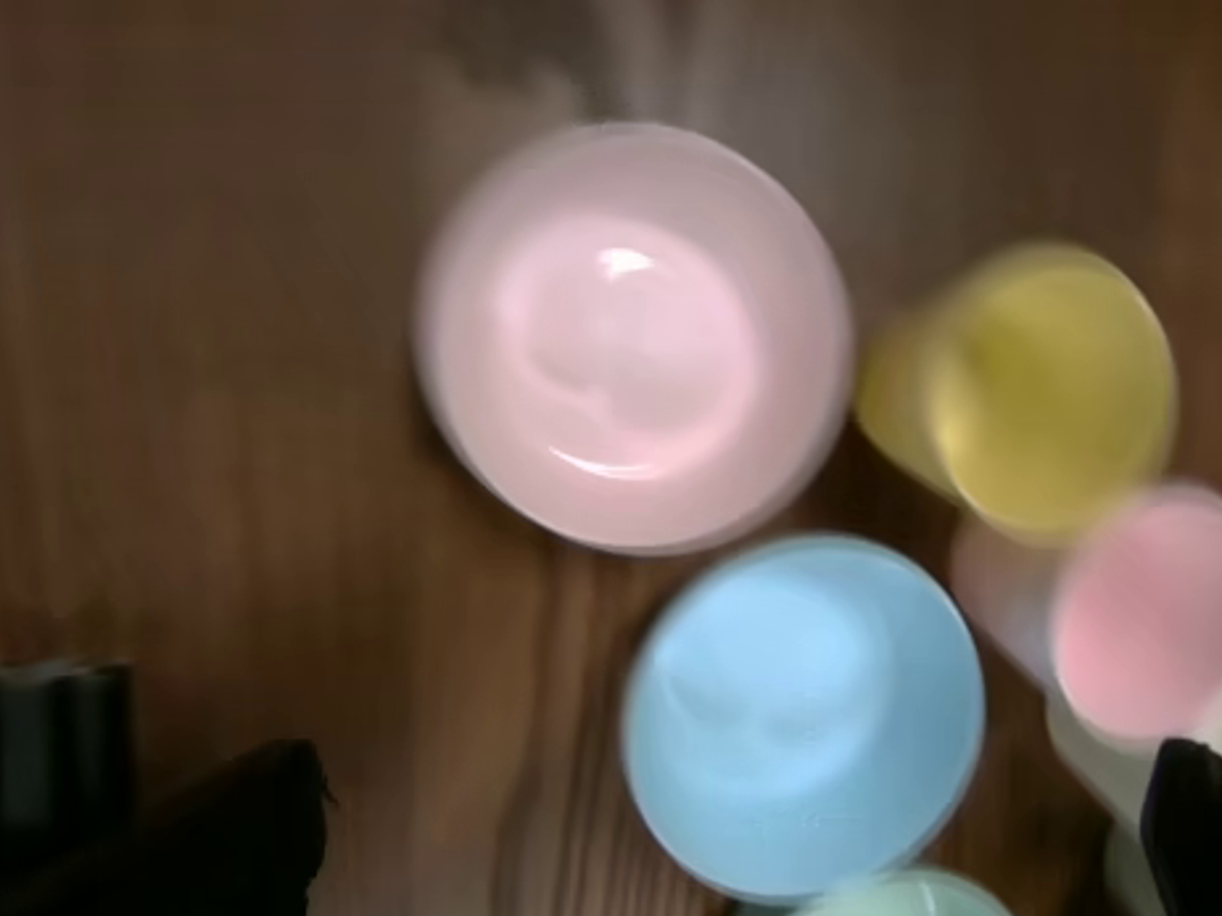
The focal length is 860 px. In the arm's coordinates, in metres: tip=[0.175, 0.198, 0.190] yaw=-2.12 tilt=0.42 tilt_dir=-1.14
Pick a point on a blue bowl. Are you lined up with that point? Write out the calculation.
Blue bowl: pixel (806, 690)
Going straight down, the gripper lands at: (589, 514)
Offset right in the picture: about 0.079 m
Offset up in the picture: about -0.069 m
Picture right, in the arm's axes = (cos(yaw), sin(yaw)) = (cos(-2.12), sin(-2.12)) = (-0.522, -0.853)
Picture up, in the arm's axes = (-sin(yaw), cos(yaw)) = (0.853, -0.522)
Move = offset right * picture right + offset up * picture up = 0.079 * (-0.522, -0.853) + (-0.069) * (0.853, -0.522) = (-0.100, -0.031) m
Goal = tip + move = (0.175, 0.198) + (-0.100, -0.031) = (0.075, 0.167) m
Length of the move = sqrt((-0.100)^2 + (-0.031)^2) = 0.105 m
Lined up (within 0.02 m)? 0.105 >= 0.02, so no
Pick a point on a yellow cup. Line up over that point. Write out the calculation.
Yellow cup: pixel (1017, 392)
Going straight down, the gripper lands at: (589, 514)
Offset right in the picture: about 0.132 m
Offset up in the picture: about 0.042 m
Picture right, in the arm's axes = (cos(yaw), sin(yaw)) = (cos(-2.12), sin(-2.12)) = (-0.522, -0.853)
Picture up, in the arm's axes = (-sin(yaw), cos(yaw)) = (0.853, -0.522)
Move = offset right * picture right + offset up * picture up = 0.132 * (-0.522, -0.853) + 0.042 * (0.853, -0.522) = (-0.033, -0.135) m
Goal = tip + move = (0.175, 0.198) + (-0.033, -0.135) = (0.142, 0.063) m
Length of the move = sqrt((-0.033)^2 + (-0.135)^2) = 0.139 m
Already lined up (within 0.02 m)? 0.139 >= 0.02, so no
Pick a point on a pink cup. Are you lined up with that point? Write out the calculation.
Pink cup: pixel (637, 315)
Going straight down, the gripper lands at: (589, 514)
Offset right in the picture: about 0.017 m
Offset up in the picture: about 0.067 m
Picture right, in the arm's axes = (cos(yaw), sin(yaw)) = (cos(-2.12), sin(-2.12)) = (-0.522, -0.853)
Picture up, in the arm's axes = (-sin(yaw), cos(yaw)) = (0.853, -0.522)
Move = offset right * picture right + offset up * picture up = 0.017 * (-0.522, -0.853) + 0.067 * (0.853, -0.522) = (0.048, -0.049) m
Goal = tip + move = (0.175, 0.198) + (0.048, -0.049) = (0.223, 0.149) m
Length of the move = sqrt(0.048^2 + (-0.049)^2) = 0.069 m
Lined up (within 0.02 m)? 0.069 >= 0.02, so no
